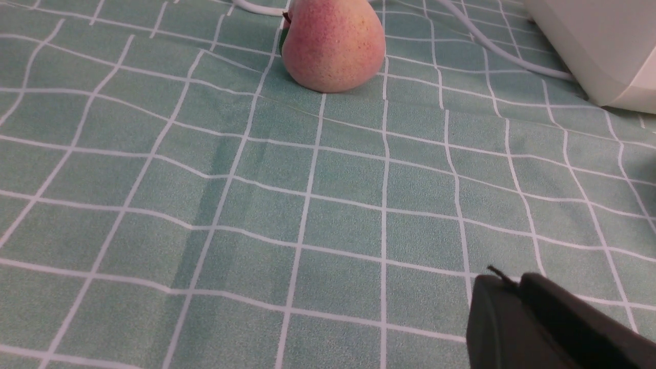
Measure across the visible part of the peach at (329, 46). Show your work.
Physical size: about 7.3 cm
Opposite edges: (281, 46), (385, 46)
Size in the image = 385 - 281 = 104 px
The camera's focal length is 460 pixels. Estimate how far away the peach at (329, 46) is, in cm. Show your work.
Depth = focal length * physical size / size in the image = 460 * 7.3 / 104 = 32.3 cm
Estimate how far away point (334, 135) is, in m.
0.309
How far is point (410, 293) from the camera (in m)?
0.235
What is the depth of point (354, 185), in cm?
28.0
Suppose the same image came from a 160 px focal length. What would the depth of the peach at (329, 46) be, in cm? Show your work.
Depth = focal length * physical size / size in the image = 160 * 7.3 / 104 = 11.2 cm
